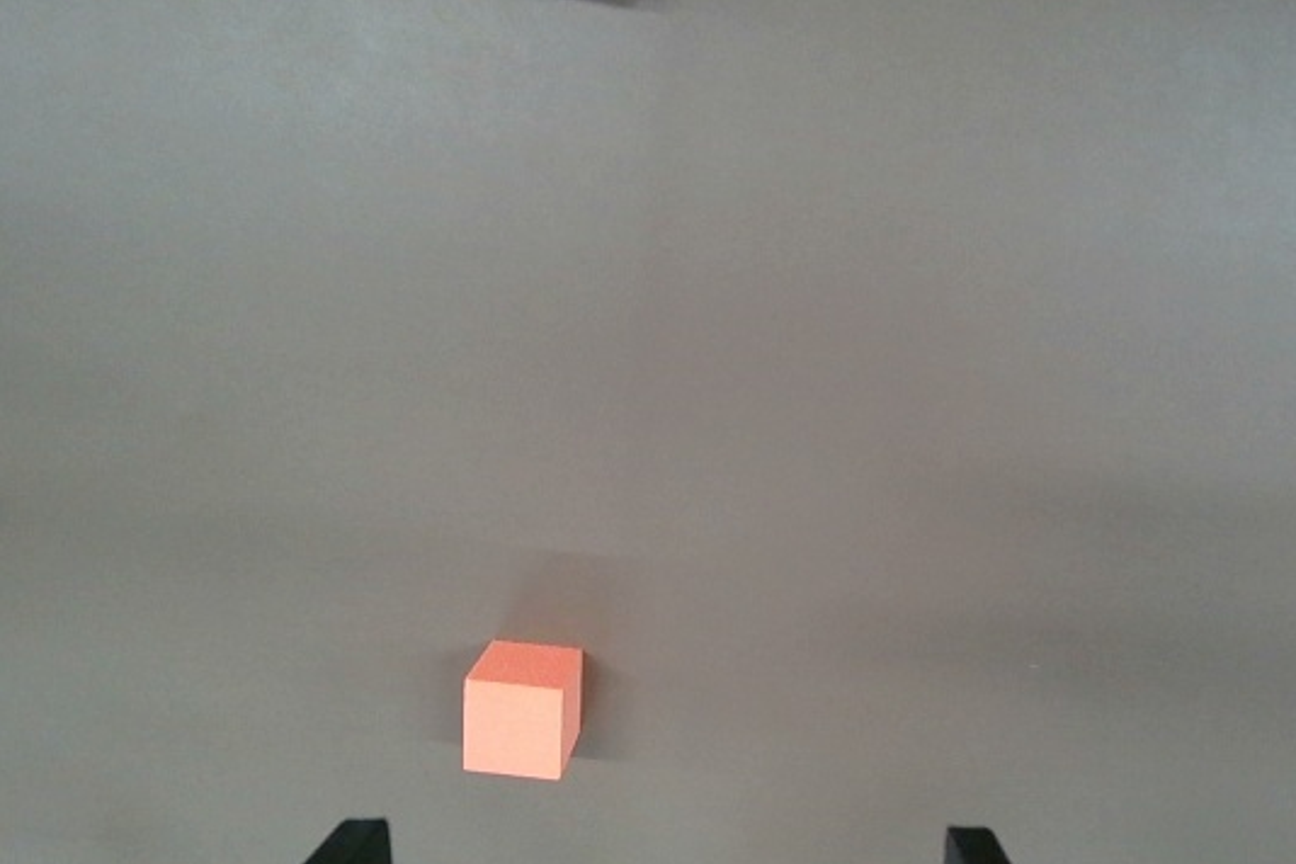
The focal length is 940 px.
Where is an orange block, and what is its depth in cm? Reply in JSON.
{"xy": [525, 685], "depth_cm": 56.6}
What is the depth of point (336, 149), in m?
0.533
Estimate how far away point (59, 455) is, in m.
0.591
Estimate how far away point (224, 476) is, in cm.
59.2
